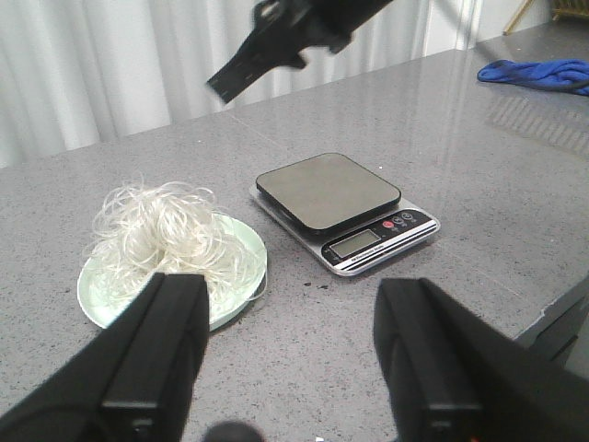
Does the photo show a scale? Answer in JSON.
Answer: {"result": true}
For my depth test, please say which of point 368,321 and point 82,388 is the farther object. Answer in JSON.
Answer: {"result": "point 368,321"}
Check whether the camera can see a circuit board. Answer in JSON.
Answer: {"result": false}
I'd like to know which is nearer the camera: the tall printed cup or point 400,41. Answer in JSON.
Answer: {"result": null}
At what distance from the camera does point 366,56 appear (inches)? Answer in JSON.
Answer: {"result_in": 41.0}
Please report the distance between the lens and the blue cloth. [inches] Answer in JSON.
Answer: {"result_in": 37.5}
